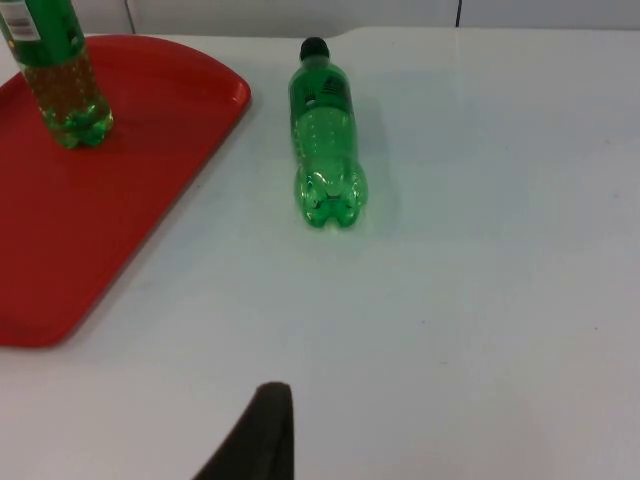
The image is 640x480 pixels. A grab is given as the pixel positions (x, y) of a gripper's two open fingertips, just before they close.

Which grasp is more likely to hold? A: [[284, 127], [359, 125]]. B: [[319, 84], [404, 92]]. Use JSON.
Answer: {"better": "A", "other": "finger_hits_object"}

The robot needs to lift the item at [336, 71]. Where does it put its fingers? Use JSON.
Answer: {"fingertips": [[279, 121], [363, 114]]}

